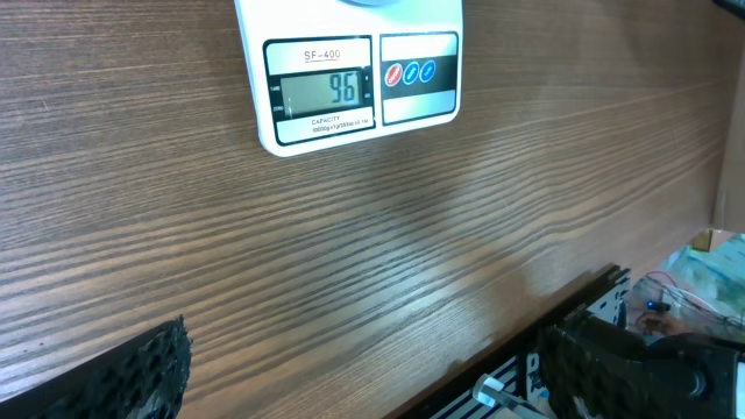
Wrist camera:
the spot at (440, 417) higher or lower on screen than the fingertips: lower
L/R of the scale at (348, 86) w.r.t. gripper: left
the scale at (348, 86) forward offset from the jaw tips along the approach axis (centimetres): 16.1
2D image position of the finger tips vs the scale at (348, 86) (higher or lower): lower
